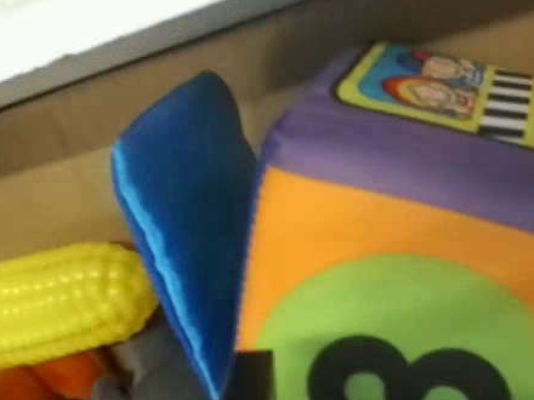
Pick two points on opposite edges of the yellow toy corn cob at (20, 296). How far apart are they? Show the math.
Actual size ~ 3.2 cm
Edge pixels: (11, 259), (39, 364)
Apparent size = sqrt((39 - 11)**2 + (364 - 259)**2) = 109 px
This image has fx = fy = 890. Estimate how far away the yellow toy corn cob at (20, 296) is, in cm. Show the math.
Distance = focal length * actual size / apparent size = 890 * 3.2 / 109 = 26.1 cm
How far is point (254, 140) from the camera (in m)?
0.25
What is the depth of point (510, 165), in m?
0.17
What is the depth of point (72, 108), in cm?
26.4
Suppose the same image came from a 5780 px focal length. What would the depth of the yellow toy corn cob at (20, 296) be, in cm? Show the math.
Distance = focal length * actual size / apparent size = 5780 * 3.2 / 109 = 169.7 cm
